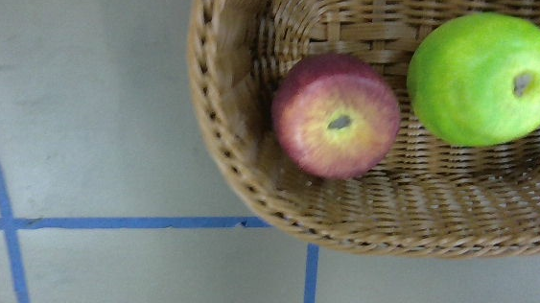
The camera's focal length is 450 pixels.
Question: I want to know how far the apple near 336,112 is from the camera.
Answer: Depth: 24.9 centimetres.

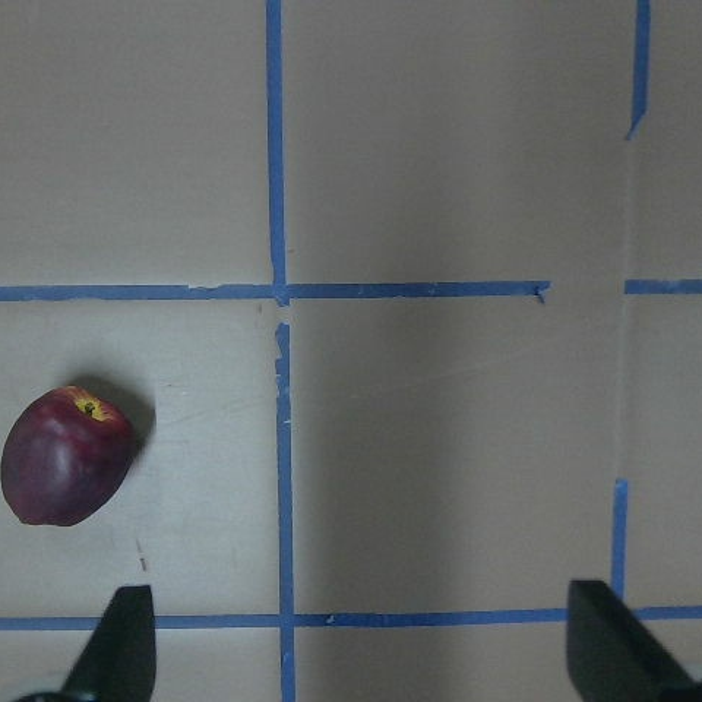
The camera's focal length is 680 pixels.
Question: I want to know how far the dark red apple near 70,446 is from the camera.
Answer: Depth: 41.1 centimetres.

